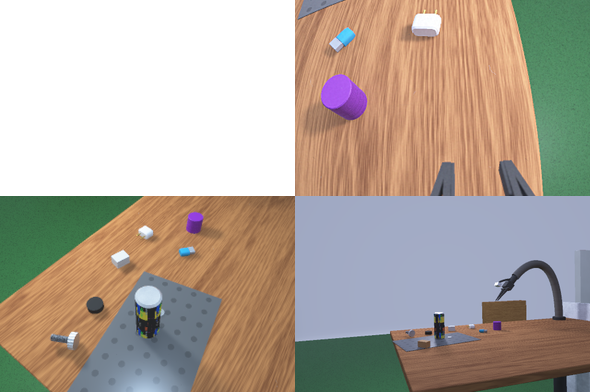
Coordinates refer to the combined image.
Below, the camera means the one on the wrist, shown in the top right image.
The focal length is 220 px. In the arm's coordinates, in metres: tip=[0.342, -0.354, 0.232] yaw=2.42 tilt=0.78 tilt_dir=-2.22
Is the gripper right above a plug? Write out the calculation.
Plug: pixel (342, 39)
Where the gripper would land if it went straight down: (472, 175)
Gap right in the image: about -0.201 m
Gap up in the image: about 0.200 m
Image right, in the arm's axes = (cos(yaw), sin(yaw)) = (cos(2.42), sin(2.42)) = (-0.751, 0.661)
Image up, in the arm's axes = (-sin(yaw), cos(yaw)) = (-0.661, -0.751)
Move = gap right * image right + gap up * image up = -0.201 * (-0.751, 0.661) + 0.200 * (-0.661, -0.751) = (0.019, -0.283) m
New position = tip + move = (0.342, -0.354) + (0.019, -0.283) = (0.361, -0.637) m
Distance to move = sqrt(0.019^2 + (-0.283)^2) = 0.284 m
Lined up (within 0.02 m)? 0.284 >= 0.02, so no
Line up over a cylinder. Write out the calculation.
Cylinder: pixel (343, 97)
Where the gripper would land if it went straight down: (472, 175)
Gap right in the image: about -0.151 m
Gap up in the image: about 0.083 m
Image right, in the arm's axes = (cos(yaw), sin(yaw)) = (cos(2.42), sin(2.42)) = (-0.751, 0.661)
Image up, in the arm's axes = (-sin(yaw), cos(yaw)) = (-0.661, -0.751)
Move = gap right * image right + gap up * image up = -0.151 * (-0.751, 0.661) + 0.083 * (-0.661, -0.751) = (0.059, -0.162) m
New position = tip + move = (0.342, -0.354) + (0.059, -0.162) = (0.401, -0.516) m
Distance to move = sqrt(0.059^2 + (-0.162)^2) = 0.172 m
Lined up already (within 0.02 m)? 0.172 >= 0.02, so no
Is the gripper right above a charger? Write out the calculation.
Charger: pixel (426, 24)
Where the gripper would land if it went straight down: (472, 175)
Gap right in the image: about -0.058 m
Gap up in the image: about 0.205 m
Image right, in the arm's axes = (cos(yaw), sin(yaw)) = (cos(2.42), sin(2.42)) = (-0.751, 0.661)
Image up, in the arm's axes = (-sin(yaw), cos(yaw)) = (-0.661, -0.751)
Move = gap right * image right + gap up * image up = -0.058 * (-0.751, 0.661) + 0.205 * (-0.661, -0.751) = (-0.092, -0.192) m
New position = tip + move = (0.342, -0.354) + (-0.092, -0.192) = (0.250, -0.546) m
Distance to move = sqrt((-0.092)^2 + (-0.192)^2) = 0.213 m
Lined up (within 0.02 m)? 0.213 >= 0.02, so no
